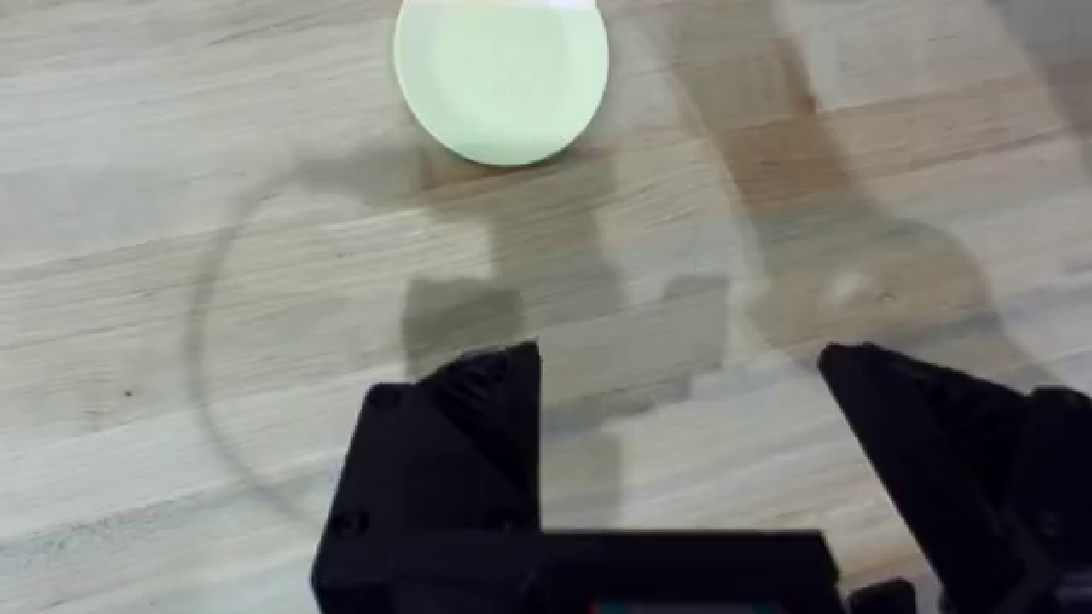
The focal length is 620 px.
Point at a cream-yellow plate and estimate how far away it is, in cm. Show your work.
Position in the image: (502, 60)
Edges: (400, 82), (606, 82)
Span in the image = 606 - 400 = 206 px
True span ≈ 11.1 cm
Distance from the camera = focal length × true span / span in the image = 620 × 11.1 / 206 = 33.4 cm
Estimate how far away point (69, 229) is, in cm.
31.9
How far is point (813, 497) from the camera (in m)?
0.408
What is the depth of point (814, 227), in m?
0.382
